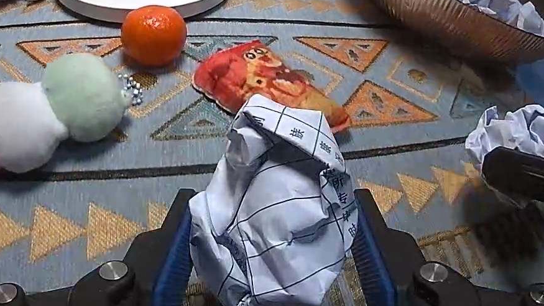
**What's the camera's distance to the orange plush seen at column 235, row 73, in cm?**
21cm

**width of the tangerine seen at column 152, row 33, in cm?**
4cm

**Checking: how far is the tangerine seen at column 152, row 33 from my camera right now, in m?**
0.21m

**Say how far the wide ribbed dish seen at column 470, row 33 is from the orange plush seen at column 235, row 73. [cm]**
17cm

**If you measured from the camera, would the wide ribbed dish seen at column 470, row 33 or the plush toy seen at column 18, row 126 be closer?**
the plush toy

